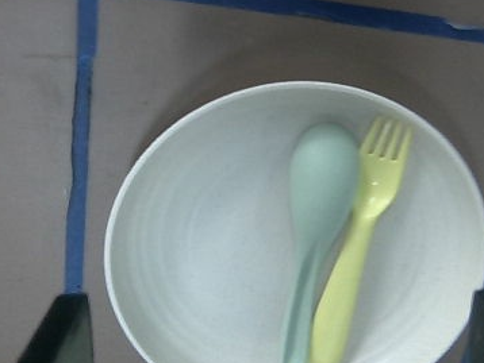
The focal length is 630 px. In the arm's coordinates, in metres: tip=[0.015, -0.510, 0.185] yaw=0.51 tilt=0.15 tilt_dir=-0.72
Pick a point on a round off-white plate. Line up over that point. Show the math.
Round off-white plate: at (200, 265)
Where the gripper would land: (245, 111)
Error right in the picture ≈ -0.026 m
Error up in the picture ≈ -0.087 m
Picture right, in the arm's axes = (cos(yaw), sin(yaw)) = (cos(0.51), sin(0.51)) = (0.873, 0.488)
Picture up, in the arm's axes = (-sin(yaw), cos(yaw)) = (-0.488, 0.873)
Move = error right × picture right + error up × picture up = -0.026 × (0.873, 0.488) + (-0.087) × (-0.488, 0.873) = (0.020, -0.089) m
Target = tip + move = (0.015, -0.510) + (0.020, -0.089) = (0.035, -0.599) m
Distance to move = √(0.020² + (-0.089)²) = 0.091 m
Lined up before moving (within 0.02 m)? 0.091 ≥ 0.02, so no
